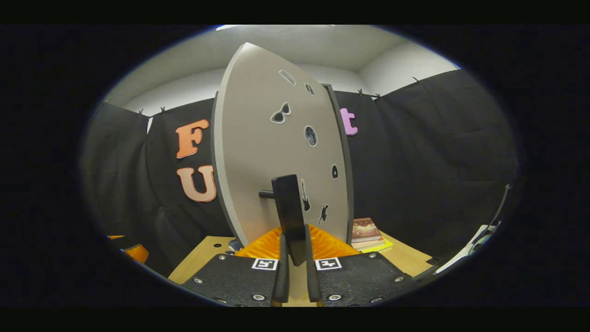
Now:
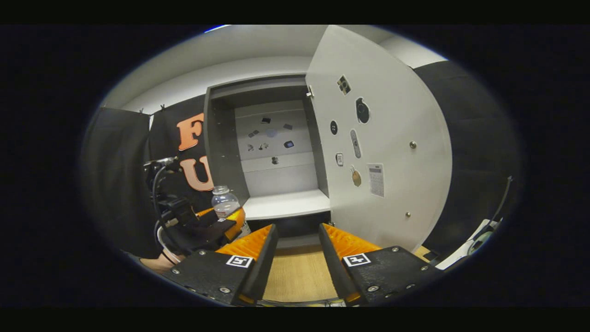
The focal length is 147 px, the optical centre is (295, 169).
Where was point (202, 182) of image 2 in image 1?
[199, 193]
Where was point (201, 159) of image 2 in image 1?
[199, 169]
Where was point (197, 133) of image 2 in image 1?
[197, 140]
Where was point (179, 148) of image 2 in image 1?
[177, 156]
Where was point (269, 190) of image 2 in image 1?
hidden
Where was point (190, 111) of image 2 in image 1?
[191, 117]
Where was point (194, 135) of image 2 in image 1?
[194, 143]
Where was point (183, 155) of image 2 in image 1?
[180, 163]
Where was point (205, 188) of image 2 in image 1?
[202, 199]
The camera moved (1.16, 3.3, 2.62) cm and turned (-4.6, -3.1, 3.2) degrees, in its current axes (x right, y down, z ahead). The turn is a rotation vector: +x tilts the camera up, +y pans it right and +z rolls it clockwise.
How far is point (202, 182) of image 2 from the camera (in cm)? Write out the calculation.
In image 1: (199, 193)
Lens distortion: too large to triangulate
Depth: about 81.4 cm
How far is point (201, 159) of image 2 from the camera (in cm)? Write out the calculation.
In image 1: (199, 169)
Lens distortion: too large to triangulate
Depth: about 80.4 cm
